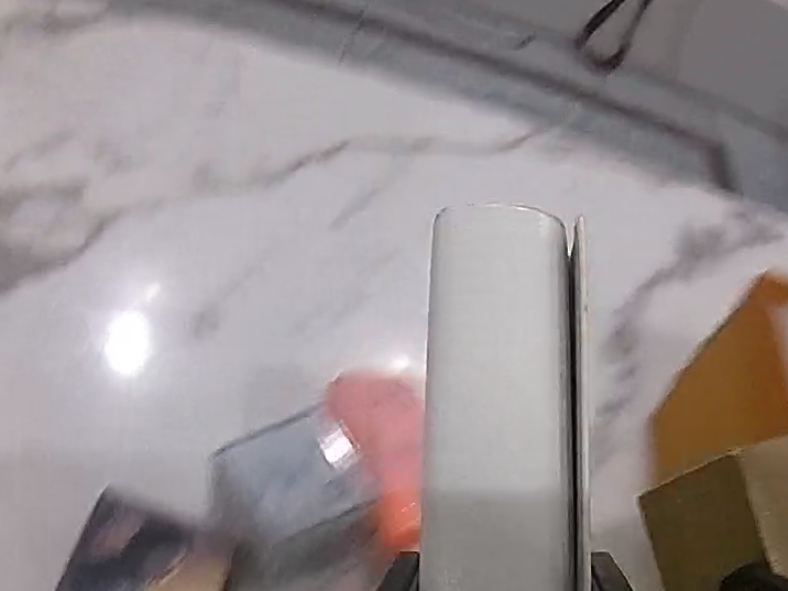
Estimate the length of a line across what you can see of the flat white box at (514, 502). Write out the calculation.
Real size ≈ 2.6 cm
Edge pixels: (421, 505), (582, 501)
Apparent size = √((582 − 421)² + (505 − 501)²) = 161 px
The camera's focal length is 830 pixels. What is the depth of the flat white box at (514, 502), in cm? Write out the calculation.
Distance from the camera = focal length × real size / apparent size = 830 × 2.6 / 161 = 13.4 cm
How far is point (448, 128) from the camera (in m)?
0.532
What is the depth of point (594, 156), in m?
0.580
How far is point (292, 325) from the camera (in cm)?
38.1
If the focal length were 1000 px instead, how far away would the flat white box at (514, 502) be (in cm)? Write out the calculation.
Distance from the camera = focal length × real size / apparent size = 1000 × 2.6 / 161 = 16.1 cm
